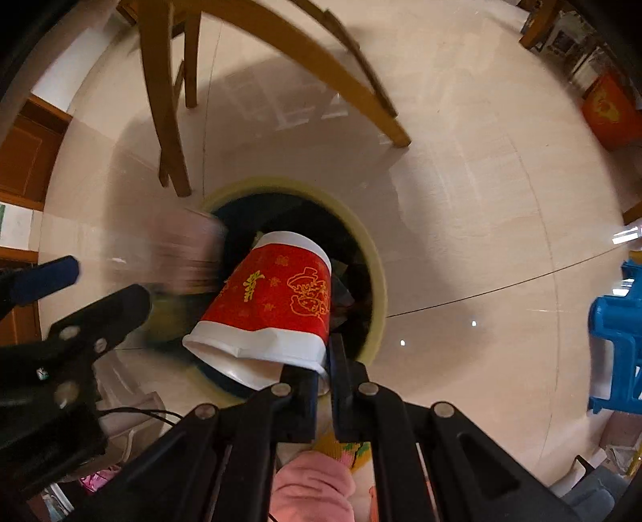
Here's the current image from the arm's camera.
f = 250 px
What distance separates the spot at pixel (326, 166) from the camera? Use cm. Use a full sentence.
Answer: From where the picture was taken, the spot at pixel (326, 166) is about 46.4cm away.
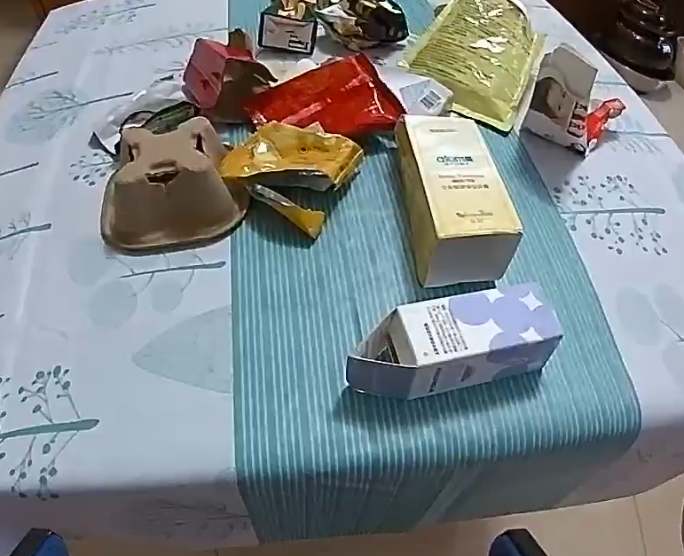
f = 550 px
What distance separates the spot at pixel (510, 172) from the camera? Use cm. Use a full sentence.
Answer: From where the picture was taken, the spot at pixel (510, 172) is about 39.4cm away.
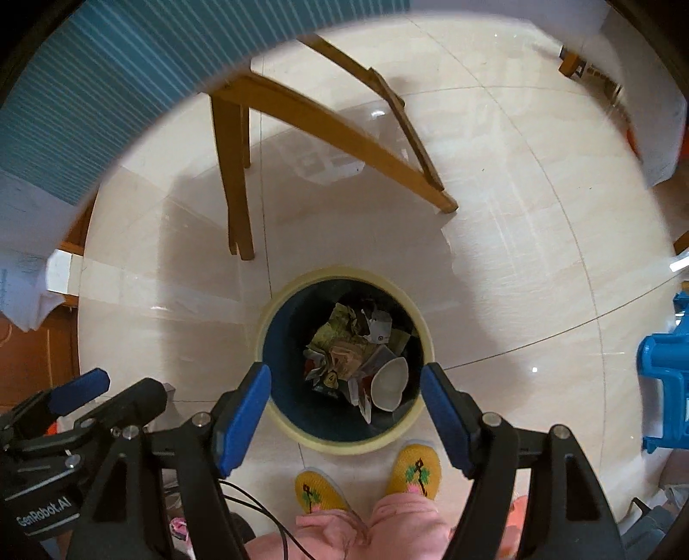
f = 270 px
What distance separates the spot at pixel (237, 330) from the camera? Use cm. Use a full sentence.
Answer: From where the picture was taken, the spot at pixel (237, 330) is about 63.3cm away.
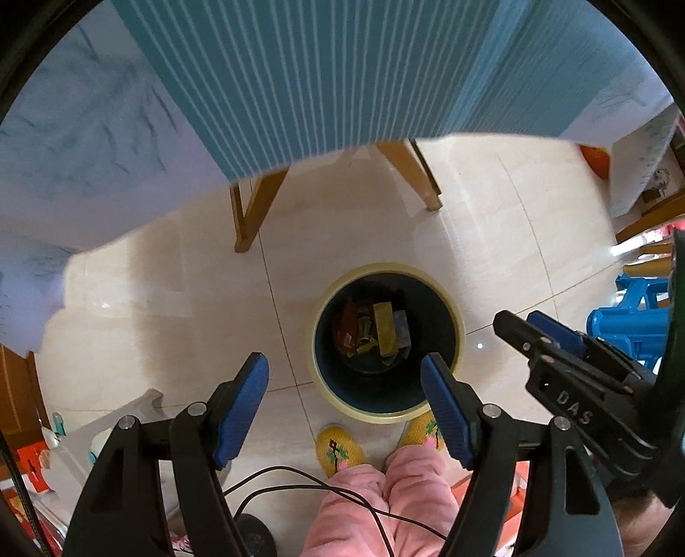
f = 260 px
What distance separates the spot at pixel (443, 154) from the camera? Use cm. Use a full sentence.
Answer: From where the picture was taken, the spot at pixel (443, 154) is about 66.6cm away.
